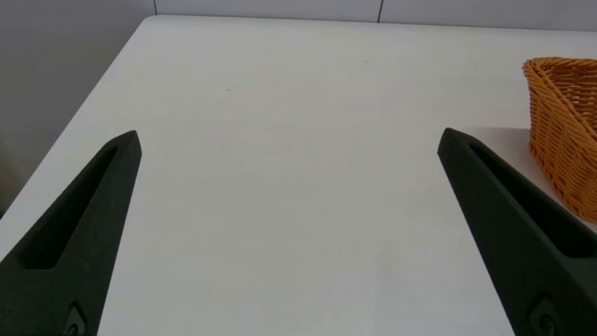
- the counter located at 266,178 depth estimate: 38 cm.
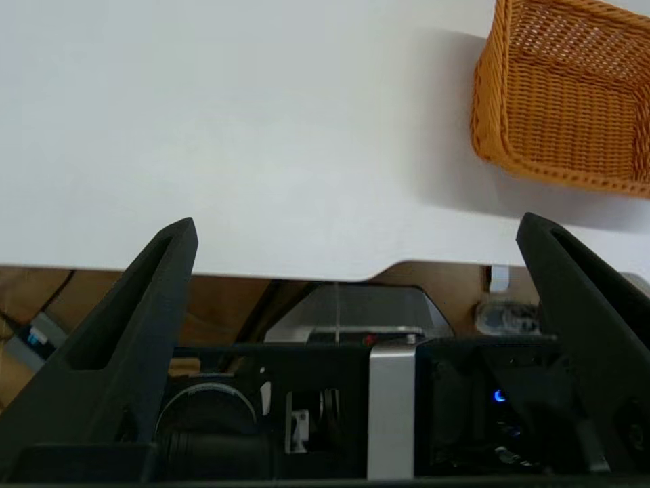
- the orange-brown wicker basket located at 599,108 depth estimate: 52 cm.
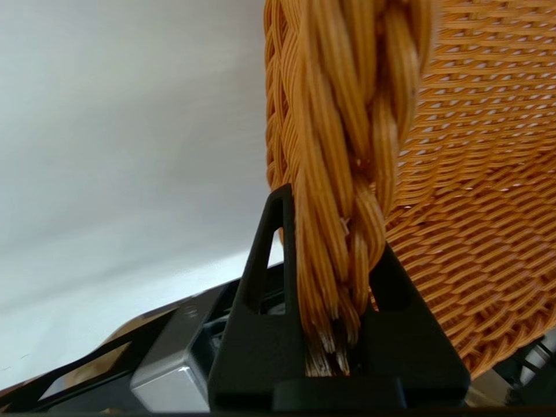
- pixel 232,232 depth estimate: 25 cm.
